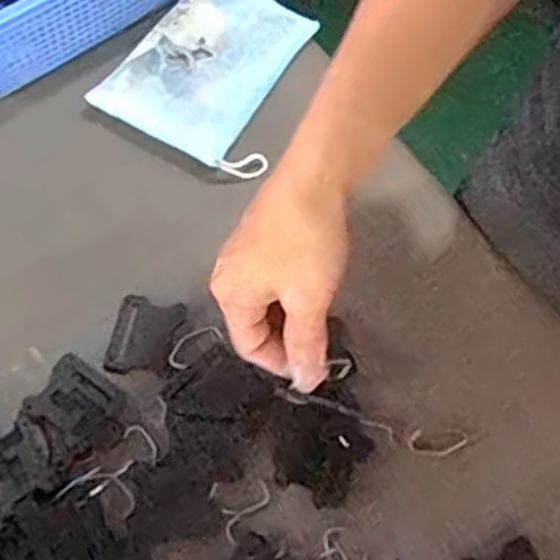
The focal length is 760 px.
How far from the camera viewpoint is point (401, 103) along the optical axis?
341mm

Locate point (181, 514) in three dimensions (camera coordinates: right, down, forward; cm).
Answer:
(-5.7, 12.9, 46.7)

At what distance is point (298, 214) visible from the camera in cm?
33.7

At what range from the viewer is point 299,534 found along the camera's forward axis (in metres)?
0.467

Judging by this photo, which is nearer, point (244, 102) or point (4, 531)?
point (4, 531)

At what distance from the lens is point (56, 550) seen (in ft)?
1.479

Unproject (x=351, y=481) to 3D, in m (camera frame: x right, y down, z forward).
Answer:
(0.042, 0.114, 0.479)

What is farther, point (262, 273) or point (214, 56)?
point (214, 56)

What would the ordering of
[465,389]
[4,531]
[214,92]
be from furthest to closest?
[214,92] → [465,389] → [4,531]

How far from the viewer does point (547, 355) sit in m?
0.501

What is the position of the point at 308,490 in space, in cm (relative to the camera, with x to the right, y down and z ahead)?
(1.7, 11.9, 47.6)

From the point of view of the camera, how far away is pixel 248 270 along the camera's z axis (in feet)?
1.158

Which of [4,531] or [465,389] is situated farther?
[465,389]

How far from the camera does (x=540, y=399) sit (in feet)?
1.624

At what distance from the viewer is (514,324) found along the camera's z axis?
0.507 m

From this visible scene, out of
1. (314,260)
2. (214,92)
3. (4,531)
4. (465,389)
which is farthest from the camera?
(214,92)

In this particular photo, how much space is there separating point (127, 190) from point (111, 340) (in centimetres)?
12.2

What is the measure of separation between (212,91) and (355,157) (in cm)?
26.1

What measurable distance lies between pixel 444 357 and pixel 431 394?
25 mm

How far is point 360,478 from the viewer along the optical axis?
48.0 centimetres

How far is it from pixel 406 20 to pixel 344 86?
0.041 m

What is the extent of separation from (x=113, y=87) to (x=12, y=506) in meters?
0.296

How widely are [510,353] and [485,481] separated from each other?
7.8cm
